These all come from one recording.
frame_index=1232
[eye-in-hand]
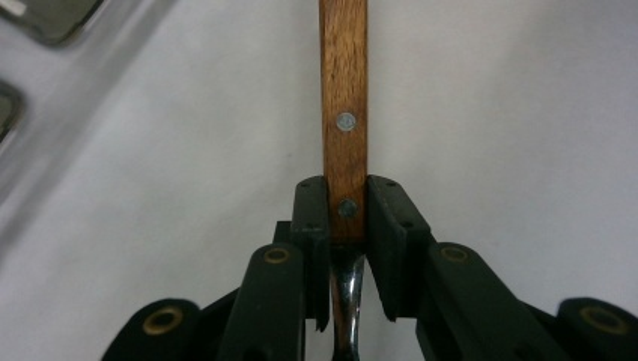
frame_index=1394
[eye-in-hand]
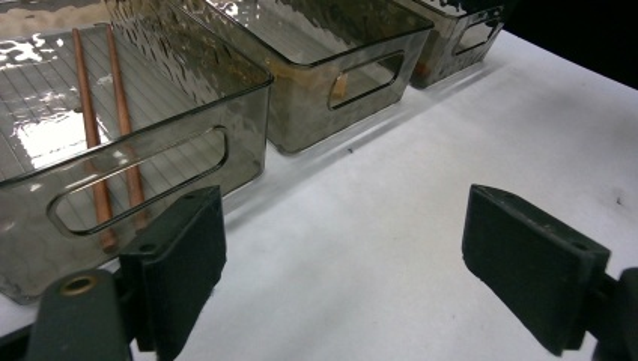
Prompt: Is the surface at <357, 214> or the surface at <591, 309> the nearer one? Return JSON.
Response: {"result": "surface at <591, 309>"}

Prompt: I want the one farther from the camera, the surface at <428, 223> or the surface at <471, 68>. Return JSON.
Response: {"result": "surface at <471, 68>"}

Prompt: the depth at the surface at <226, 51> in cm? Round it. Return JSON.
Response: {"result_cm": 20}

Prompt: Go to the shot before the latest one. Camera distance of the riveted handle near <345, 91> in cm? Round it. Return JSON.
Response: {"result_cm": 9}

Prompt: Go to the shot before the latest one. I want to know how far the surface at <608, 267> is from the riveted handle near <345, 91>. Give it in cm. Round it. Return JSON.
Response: {"result_cm": 12}

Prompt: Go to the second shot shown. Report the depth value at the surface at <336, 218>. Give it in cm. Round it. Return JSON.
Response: {"result_cm": 22}

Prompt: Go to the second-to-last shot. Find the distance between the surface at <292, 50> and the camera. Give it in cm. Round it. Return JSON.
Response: {"result_cm": 13}

